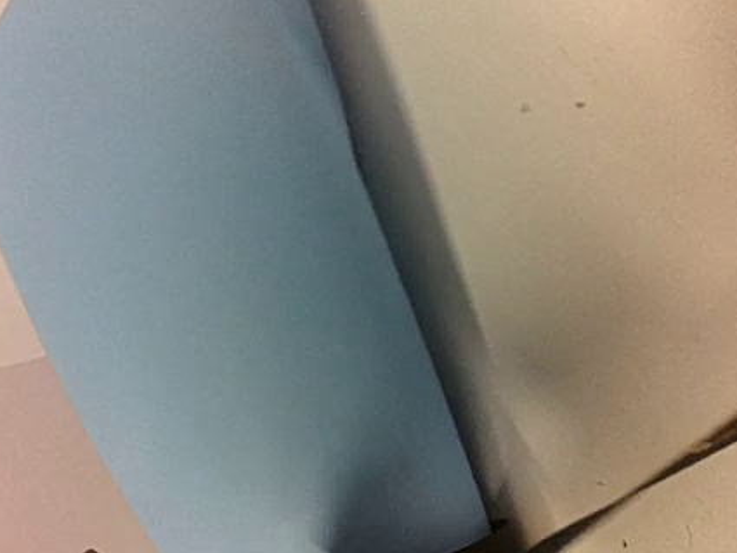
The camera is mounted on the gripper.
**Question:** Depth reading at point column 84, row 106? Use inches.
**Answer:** 5.8 inches.

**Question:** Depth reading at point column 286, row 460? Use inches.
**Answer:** 5.5 inches.

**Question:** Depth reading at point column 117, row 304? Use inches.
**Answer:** 6.0 inches.

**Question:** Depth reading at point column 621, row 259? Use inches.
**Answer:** 3.8 inches.

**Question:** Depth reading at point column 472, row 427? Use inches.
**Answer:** 5.6 inches.

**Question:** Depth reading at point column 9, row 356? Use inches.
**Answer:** 30.1 inches.

